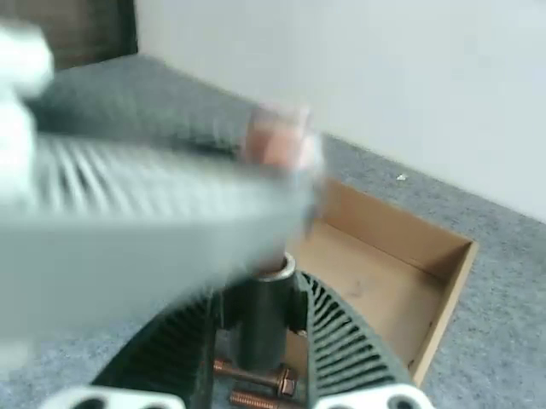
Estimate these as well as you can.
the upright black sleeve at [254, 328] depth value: 11 cm
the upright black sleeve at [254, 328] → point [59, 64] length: 70 cm
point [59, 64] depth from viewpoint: 65 cm
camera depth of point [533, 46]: 36 cm
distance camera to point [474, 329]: 30 cm
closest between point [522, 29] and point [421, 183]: point [522, 29]
